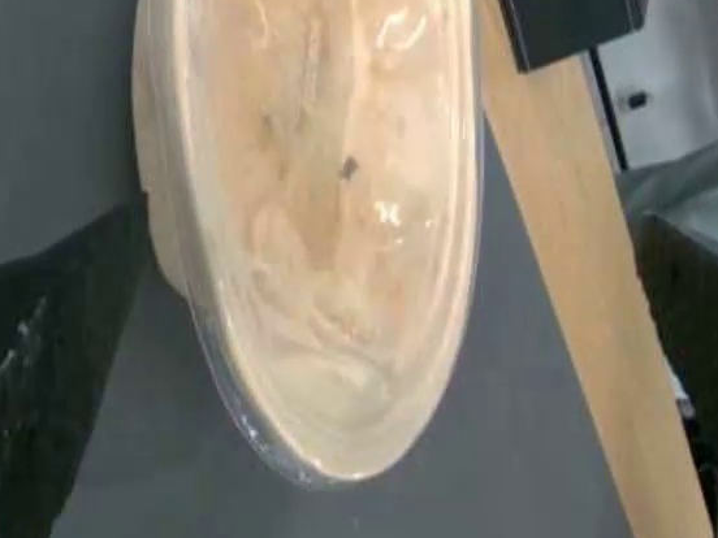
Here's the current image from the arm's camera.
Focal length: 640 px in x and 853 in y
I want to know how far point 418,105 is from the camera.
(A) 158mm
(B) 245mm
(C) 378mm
B
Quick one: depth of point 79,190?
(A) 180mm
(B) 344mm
A
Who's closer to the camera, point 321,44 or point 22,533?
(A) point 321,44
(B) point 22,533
B
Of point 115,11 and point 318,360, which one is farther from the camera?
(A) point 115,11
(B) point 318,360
A
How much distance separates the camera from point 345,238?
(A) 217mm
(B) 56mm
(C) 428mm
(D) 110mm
A
